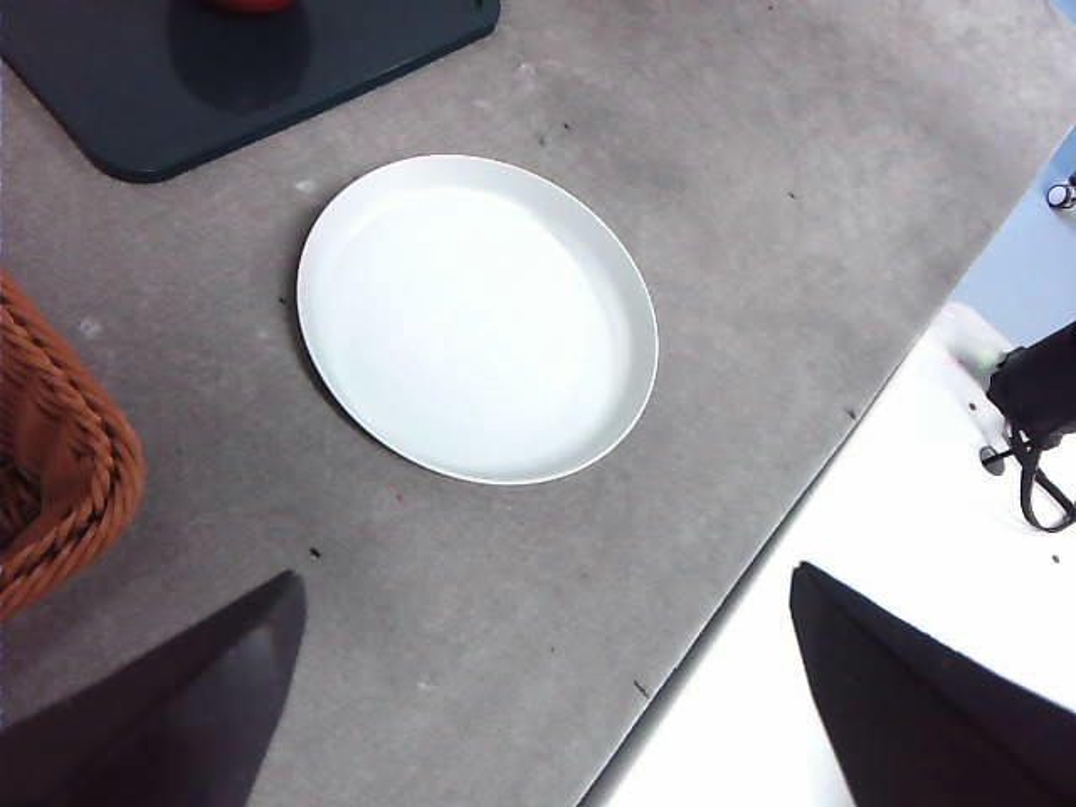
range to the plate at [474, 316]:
15.6 inches
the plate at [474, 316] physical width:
7.4 inches
